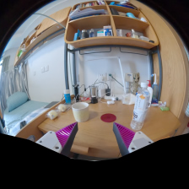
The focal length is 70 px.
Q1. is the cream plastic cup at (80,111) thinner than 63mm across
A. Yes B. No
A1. B.

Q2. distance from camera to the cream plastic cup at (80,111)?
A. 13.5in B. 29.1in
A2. A.

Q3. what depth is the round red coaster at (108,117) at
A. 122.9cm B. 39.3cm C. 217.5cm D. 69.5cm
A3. B.

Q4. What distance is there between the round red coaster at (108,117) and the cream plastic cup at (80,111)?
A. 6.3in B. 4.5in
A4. A.

